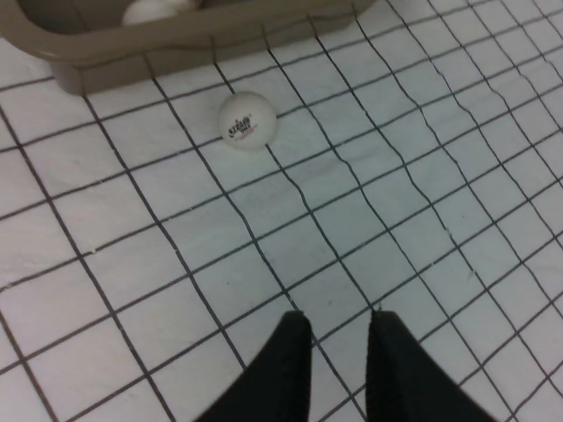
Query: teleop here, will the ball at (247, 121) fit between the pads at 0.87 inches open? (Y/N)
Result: N.
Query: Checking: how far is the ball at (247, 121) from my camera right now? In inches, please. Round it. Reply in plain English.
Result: Depth: 14 inches.
